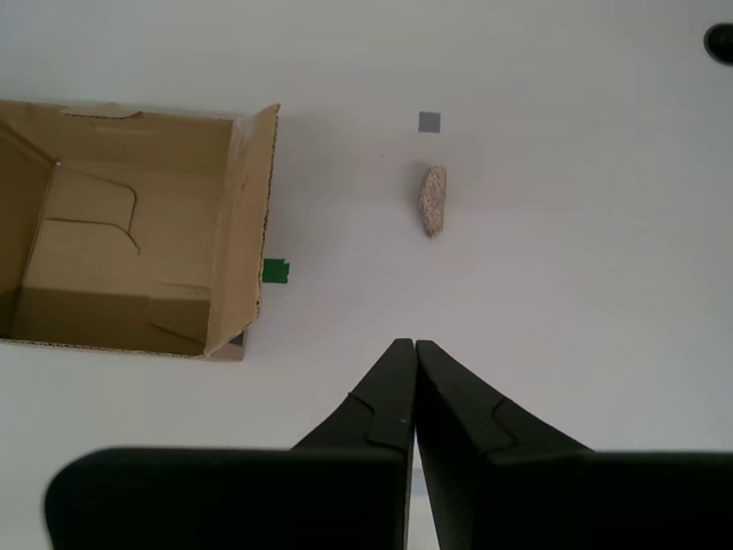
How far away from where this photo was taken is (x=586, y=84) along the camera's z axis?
514 millimetres

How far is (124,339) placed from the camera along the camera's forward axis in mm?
434

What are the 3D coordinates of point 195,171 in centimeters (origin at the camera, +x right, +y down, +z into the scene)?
(-19.1, -11.5, 47.2)

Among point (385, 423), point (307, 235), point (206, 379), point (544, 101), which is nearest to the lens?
point (385, 423)

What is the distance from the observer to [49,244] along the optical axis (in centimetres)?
45.2

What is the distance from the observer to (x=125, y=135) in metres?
0.42

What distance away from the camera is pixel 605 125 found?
1.653 feet

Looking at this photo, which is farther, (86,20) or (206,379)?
(86,20)

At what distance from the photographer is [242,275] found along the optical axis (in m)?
0.31

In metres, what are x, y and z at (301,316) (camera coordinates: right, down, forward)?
(-0.074, 0.038, 0.453)

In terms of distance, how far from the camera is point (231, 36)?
52.3cm

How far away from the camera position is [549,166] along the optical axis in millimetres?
493

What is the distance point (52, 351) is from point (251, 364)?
200 millimetres

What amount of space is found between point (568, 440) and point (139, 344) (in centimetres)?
45.5

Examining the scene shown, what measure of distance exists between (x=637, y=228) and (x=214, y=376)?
469 millimetres

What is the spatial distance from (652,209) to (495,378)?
0.26 metres

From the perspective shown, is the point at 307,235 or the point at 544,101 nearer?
the point at 307,235

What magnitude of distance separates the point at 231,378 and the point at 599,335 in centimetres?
37.4

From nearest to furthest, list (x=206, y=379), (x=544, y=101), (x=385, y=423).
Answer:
(x=385, y=423)
(x=206, y=379)
(x=544, y=101)

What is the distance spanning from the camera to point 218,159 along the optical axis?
0.45 m

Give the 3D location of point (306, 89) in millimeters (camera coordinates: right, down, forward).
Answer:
(-79, -218, 509)

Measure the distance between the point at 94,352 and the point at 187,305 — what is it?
0.336 ft

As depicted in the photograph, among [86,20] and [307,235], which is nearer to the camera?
[307,235]
